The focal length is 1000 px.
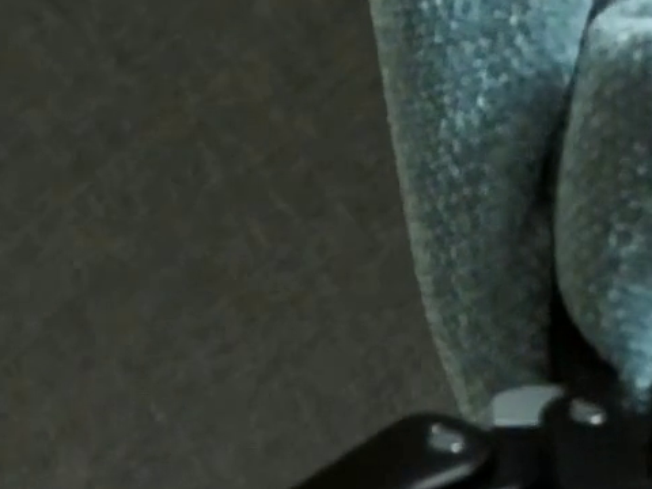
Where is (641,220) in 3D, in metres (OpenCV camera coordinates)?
(0.043, -0.003, 0.131)

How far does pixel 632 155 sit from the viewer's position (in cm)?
13.1

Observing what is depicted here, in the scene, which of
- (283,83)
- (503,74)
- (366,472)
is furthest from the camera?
(283,83)

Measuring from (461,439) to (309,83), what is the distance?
32.0 centimetres

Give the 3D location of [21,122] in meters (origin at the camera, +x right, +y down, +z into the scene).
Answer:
(-0.138, -0.056, 0.475)

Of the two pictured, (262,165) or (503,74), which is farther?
(262,165)

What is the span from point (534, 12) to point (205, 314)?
12.67 inches

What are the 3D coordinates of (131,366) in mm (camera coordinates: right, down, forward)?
(-88, 56, 465)

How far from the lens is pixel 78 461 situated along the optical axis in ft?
1.568

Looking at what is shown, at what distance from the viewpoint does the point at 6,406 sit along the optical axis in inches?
19.28

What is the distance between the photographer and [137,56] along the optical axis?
451 millimetres

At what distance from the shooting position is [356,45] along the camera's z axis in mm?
416

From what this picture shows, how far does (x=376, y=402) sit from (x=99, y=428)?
136 millimetres

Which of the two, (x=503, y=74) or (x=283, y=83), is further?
(x=283, y=83)

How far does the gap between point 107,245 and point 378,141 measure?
0.137 meters

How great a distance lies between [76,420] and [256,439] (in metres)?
0.090

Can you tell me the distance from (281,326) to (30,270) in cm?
12.7

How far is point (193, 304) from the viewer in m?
0.452

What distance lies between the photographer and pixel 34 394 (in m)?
0.484

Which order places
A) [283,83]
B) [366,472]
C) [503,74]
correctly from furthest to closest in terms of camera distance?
[283,83]
[503,74]
[366,472]

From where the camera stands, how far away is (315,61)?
1.386 ft

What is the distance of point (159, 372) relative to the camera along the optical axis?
1.510 feet
